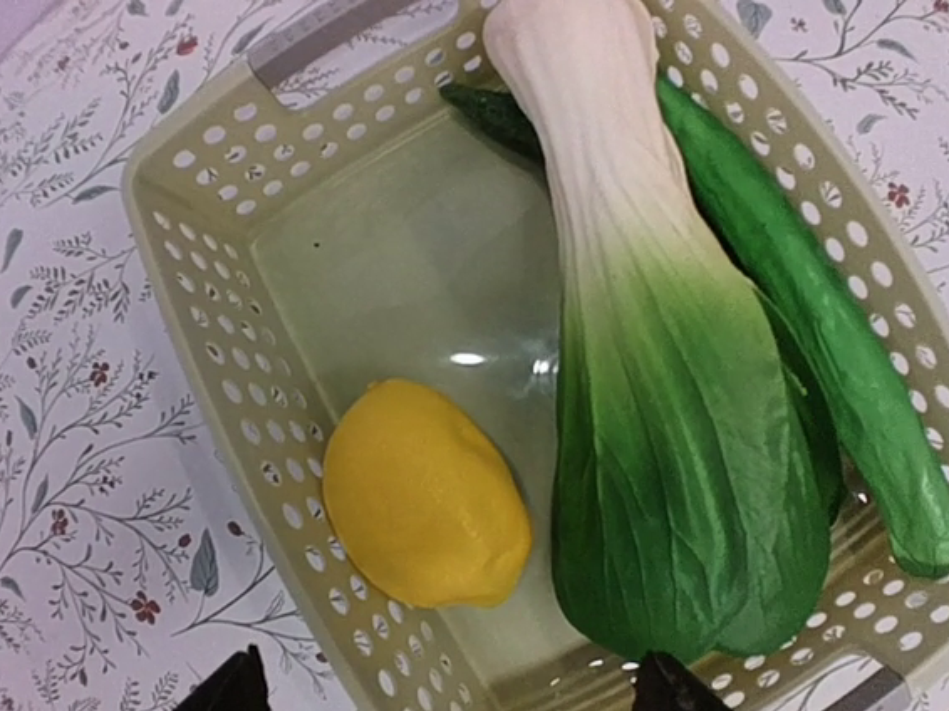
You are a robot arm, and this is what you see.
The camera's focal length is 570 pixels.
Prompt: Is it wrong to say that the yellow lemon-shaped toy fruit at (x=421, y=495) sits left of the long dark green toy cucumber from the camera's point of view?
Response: no

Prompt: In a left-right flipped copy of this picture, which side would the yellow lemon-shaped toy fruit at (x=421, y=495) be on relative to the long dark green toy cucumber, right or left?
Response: right

